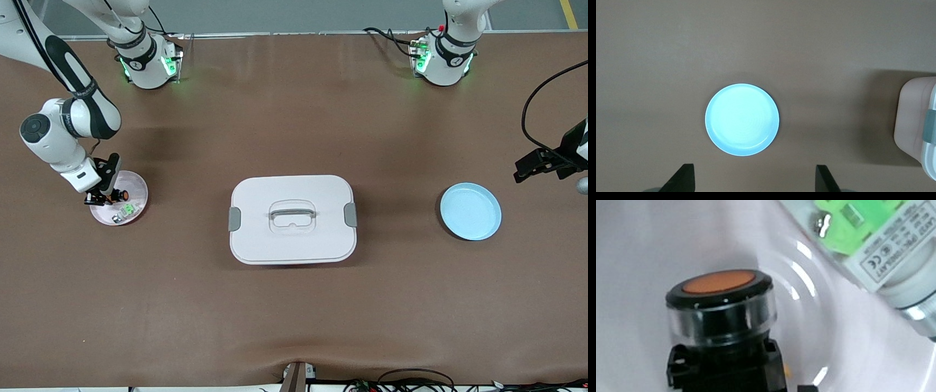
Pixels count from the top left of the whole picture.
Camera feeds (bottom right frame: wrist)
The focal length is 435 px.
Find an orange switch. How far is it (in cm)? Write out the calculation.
Position in the image: (722, 316)
Opposite edges: (675, 391), (787, 370)
Size in pixels = √((787 - 675)² + (391 - 370)²) = 114 px
Real size ≈ 3.5 cm
Distance = focal length · real size / size in pixels = 435 · 3.5 / 114 = 13.4 cm
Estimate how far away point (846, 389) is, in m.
0.164
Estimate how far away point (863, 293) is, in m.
0.161
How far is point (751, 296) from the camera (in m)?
0.127
